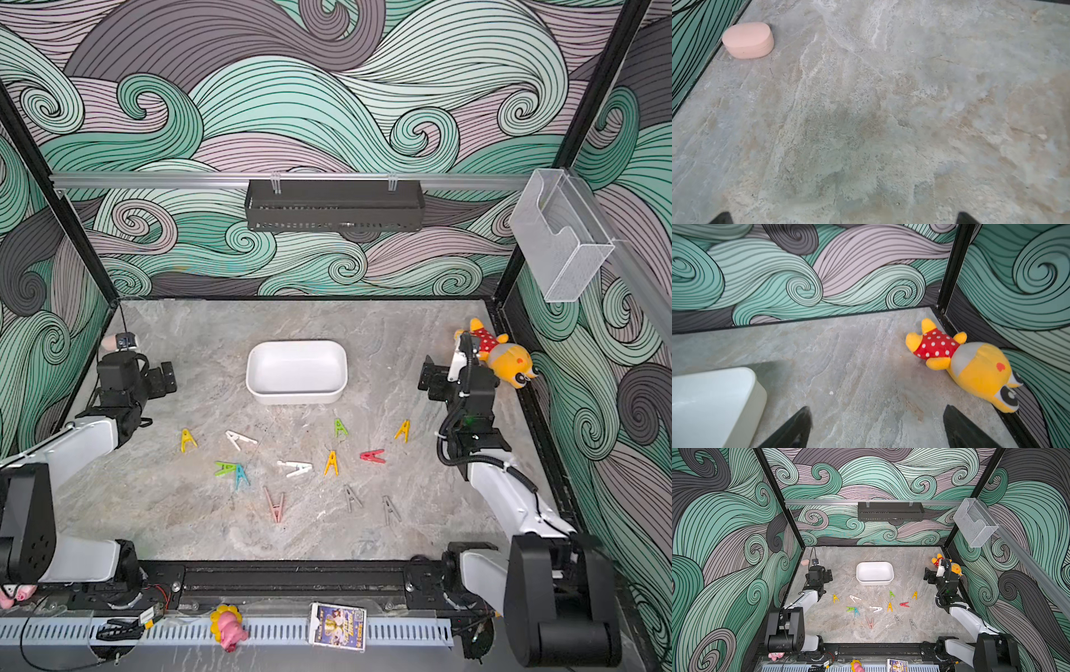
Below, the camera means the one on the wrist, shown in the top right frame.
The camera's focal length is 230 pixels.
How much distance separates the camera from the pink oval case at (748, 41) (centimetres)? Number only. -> 27.9
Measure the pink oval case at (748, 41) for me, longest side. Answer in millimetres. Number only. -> 59
